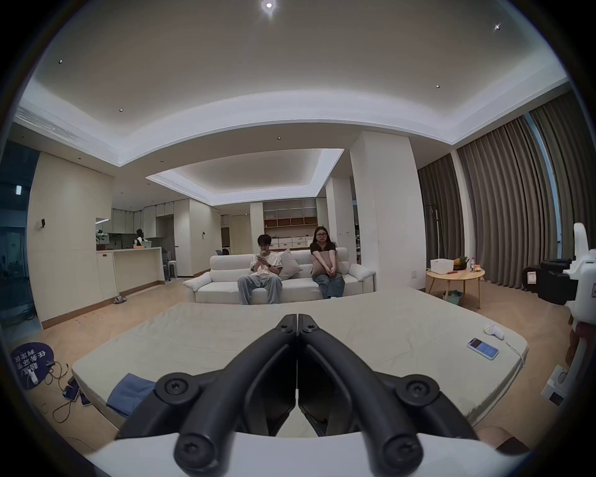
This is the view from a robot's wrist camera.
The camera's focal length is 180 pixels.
Relative to the camera, the spot at (395, 332) sits at a depth of 0.67 m.
Looking through the camera, the spot at (269, 197) is about 5.65 m away.
The estimated depth of the spot at (405, 178) from the camera is 2.04 m.
